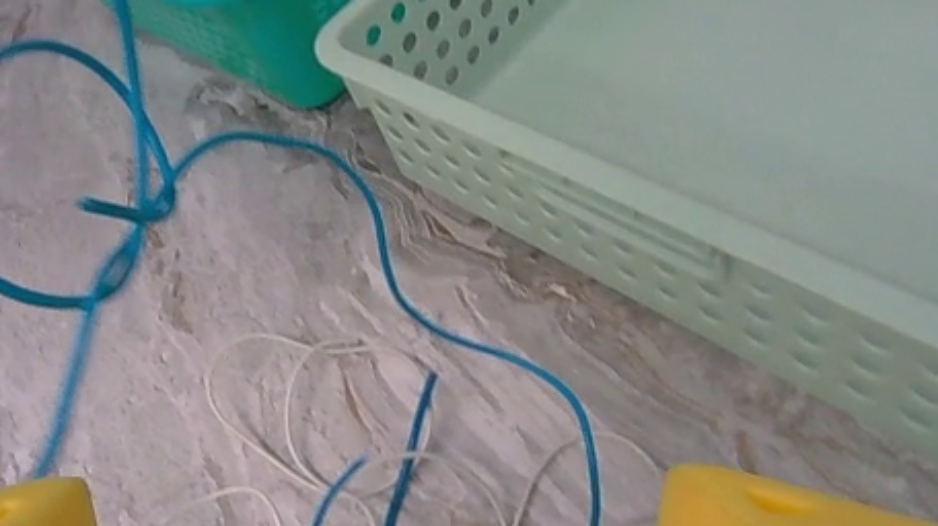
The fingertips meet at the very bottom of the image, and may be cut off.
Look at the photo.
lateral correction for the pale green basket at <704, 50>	Right
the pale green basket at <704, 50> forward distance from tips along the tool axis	27 centimetres
